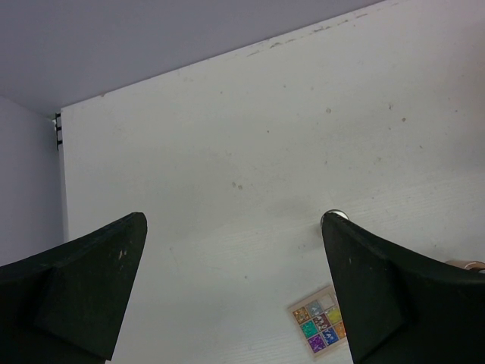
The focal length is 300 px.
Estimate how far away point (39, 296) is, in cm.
7.3
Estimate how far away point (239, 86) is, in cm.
49.3
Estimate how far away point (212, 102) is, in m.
0.497
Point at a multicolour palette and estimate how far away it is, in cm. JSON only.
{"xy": [317, 316], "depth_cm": 39.4}
